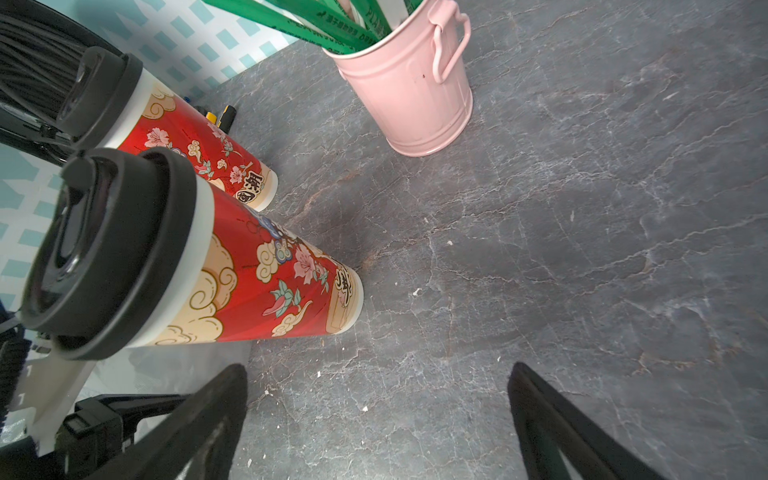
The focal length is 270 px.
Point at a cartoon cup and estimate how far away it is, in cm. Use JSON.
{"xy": [172, 267], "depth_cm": 10.0}
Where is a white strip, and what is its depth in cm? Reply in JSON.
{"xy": [198, 241], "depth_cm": 11.0}
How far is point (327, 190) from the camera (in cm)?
31.2
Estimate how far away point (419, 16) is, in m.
0.162
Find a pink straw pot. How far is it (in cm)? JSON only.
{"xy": [406, 77], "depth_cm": 18.8}
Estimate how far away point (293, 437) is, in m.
0.235
